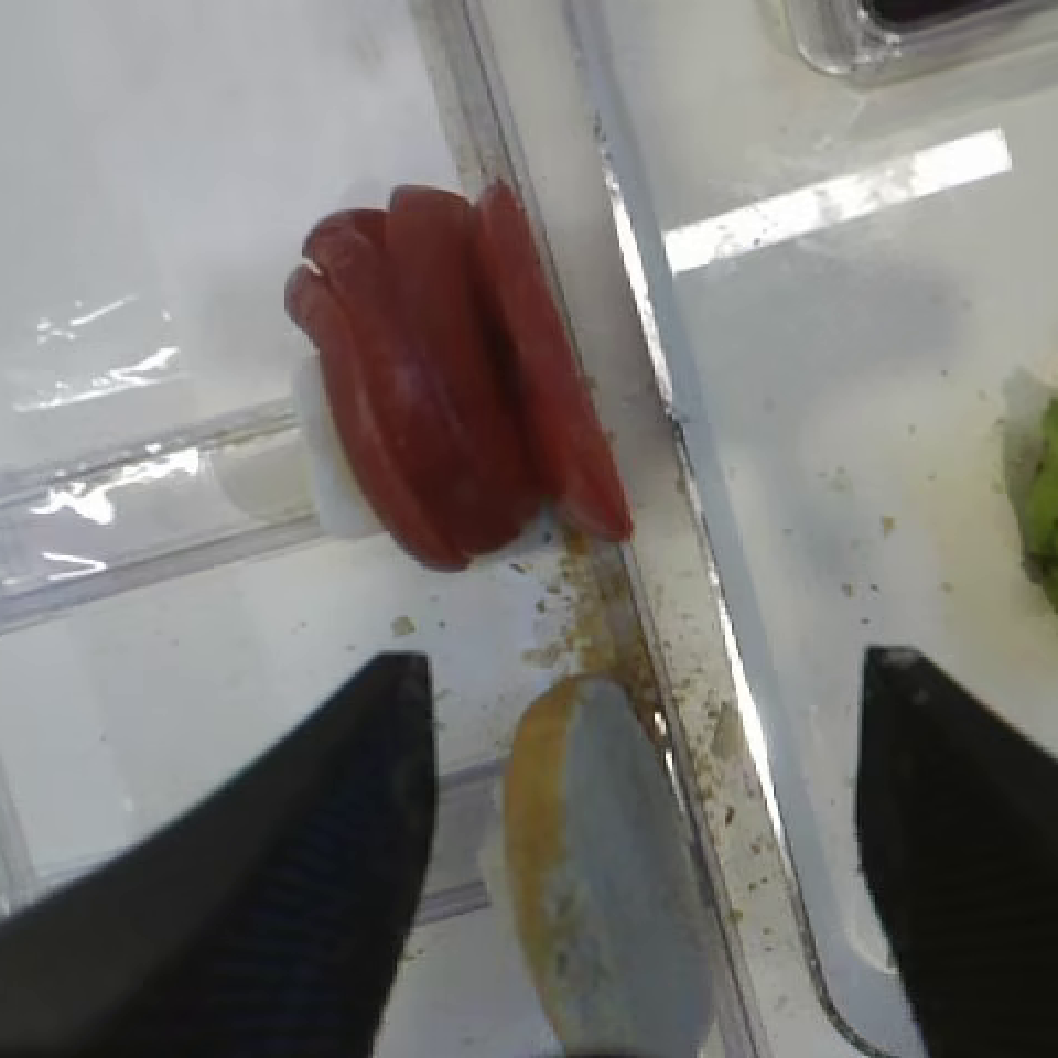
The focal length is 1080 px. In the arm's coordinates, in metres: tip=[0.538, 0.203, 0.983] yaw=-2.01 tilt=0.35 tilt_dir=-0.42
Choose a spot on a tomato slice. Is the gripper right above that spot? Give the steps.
Tomato slice: pixel (565, 435)
Where the gripper would land: (642, 572)
Error right in the picture ≈ -0.015 m
Error up in the picture ≈ 0.034 m
Picture right, in the arm's axes = (cos(yaw), sin(yaw)) = (cos(-2.01), sin(-2.01)) = (-0.425, -0.905)
Picture up, in the arm's axes = (-sin(yaw), cos(yaw)) = (0.905, -0.425)
Move = error right × picture right + error up × picture up = -0.015 × (-0.425, -0.905) + 0.034 × (0.905, -0.425) = (0.037, -0.001) m
Target = tip + move = (0.538, 0.203) + (0.037, -0.001) = (0.575, 0.202) m
Distance to move = √(0.037² + (-0.001)²) = 0.037 m
Lined up (within 0.02 m)? 0.037 ≥ 0.02, so no
